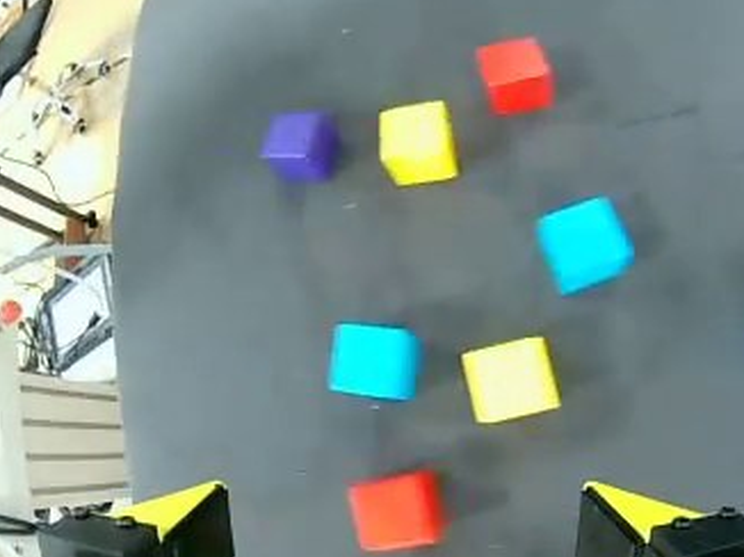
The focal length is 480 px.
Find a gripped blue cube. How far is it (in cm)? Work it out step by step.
Position in the image: (373, 359)
Edge pixels: (370, 395), (378, 325)
Size in pixels = sqrt((378 - 370)^2 + (395 - 325)^2) = 70 px
Actual size ≈ 3.0 cm
Depth = focal length * actual size / size in pixels = 480 * 3.0 / 70 = 20.6 cm
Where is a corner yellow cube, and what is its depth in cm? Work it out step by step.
Position in the image: (418, 154)
Edge pixels: (382, 150), (452, 138)
Size in pixels = sqrt((452 - 382)^2 + (150 - 138)^2) = 71 px
Actual size ≈ 3.4 cm
Depth = focal length * actual size / size in pixels = 480 * 3.4 / 71 = 23.0 cm
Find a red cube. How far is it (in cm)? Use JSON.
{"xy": [514, 69], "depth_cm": 22.1}
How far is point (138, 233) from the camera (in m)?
0.29
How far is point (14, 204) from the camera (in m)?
1.42
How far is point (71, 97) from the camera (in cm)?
151.4
